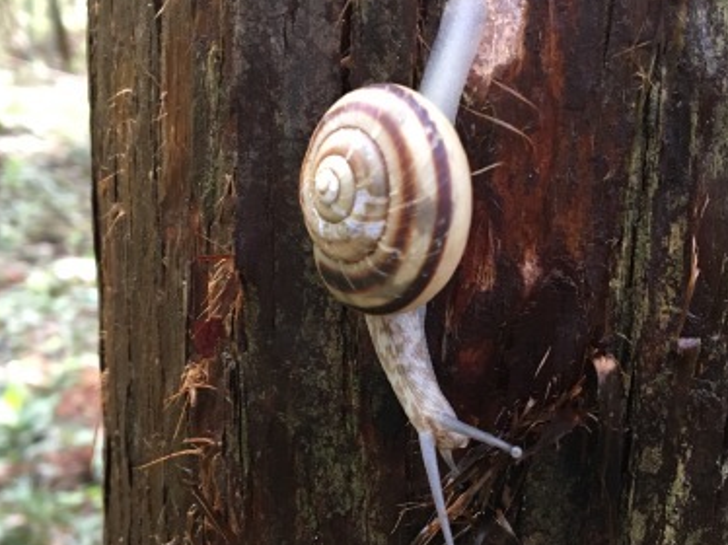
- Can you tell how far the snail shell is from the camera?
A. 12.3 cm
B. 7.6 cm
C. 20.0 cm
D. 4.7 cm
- C
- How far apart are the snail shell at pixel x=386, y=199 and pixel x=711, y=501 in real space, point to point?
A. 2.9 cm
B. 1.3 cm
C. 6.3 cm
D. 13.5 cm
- C
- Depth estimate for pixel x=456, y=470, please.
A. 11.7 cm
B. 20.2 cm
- B
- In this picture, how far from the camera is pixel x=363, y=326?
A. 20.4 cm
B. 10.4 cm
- A
